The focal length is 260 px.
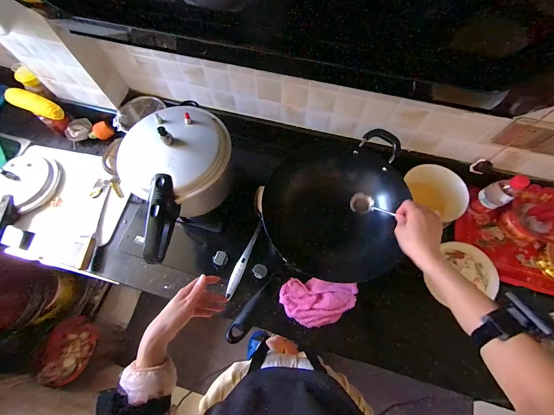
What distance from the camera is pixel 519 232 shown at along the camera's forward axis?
735 mm

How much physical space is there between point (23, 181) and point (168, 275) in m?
0.559

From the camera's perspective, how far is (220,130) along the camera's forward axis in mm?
628

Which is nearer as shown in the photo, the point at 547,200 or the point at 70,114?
the point at 547,200

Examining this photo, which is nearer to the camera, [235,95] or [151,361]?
[151,361]

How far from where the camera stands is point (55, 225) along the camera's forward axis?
2.816 ft

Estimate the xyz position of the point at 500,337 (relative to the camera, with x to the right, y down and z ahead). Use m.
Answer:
(0.313, 0.182, 0.366)

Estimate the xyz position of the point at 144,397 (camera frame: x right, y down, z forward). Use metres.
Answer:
(-0.202, 0.290, 0.395)

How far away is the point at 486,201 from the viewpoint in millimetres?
743

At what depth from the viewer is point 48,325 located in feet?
3.787

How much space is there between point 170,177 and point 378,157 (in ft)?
1.702

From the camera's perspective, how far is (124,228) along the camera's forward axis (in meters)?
0.797

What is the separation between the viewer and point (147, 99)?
2.869ft

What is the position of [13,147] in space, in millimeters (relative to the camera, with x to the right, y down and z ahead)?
(-991, -225, 966)

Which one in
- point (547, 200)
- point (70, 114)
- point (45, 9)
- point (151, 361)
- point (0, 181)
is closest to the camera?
point (151, 361)

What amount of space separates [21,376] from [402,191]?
1.537 meters

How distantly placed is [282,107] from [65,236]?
0.874 metres

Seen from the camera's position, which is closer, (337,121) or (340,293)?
(340,293)

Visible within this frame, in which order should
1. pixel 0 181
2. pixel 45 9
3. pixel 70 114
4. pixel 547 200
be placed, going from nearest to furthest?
pixel 45 9 → pixel 547 200 → pixel 0 181 → pixel 70 114

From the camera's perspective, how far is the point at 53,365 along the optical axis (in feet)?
3.525

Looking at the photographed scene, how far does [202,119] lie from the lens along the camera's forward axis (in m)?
0.636

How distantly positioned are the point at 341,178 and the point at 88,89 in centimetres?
82.9

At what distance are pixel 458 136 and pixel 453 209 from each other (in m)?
0.199
